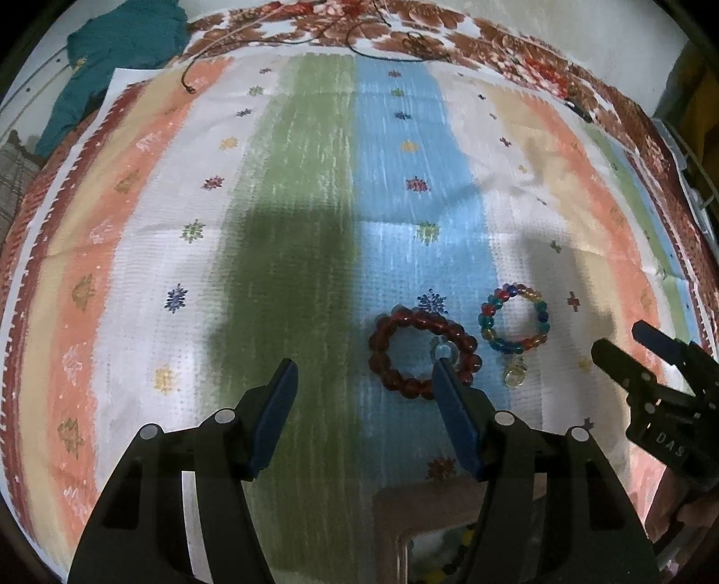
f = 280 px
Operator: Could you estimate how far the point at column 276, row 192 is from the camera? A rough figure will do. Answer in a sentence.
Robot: It's 211 mm away.
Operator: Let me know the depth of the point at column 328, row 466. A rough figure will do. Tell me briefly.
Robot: Around 143 mm.
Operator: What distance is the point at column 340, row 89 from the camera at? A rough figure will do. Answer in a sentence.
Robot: It's roughly 280 mm from the lens.
